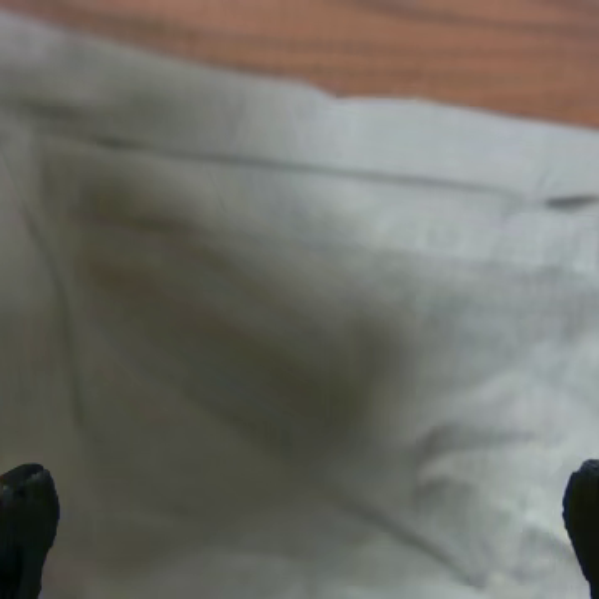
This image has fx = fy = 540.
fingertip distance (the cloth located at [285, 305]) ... 8.4cm
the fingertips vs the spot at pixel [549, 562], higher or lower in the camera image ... higher
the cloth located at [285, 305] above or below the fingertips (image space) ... above
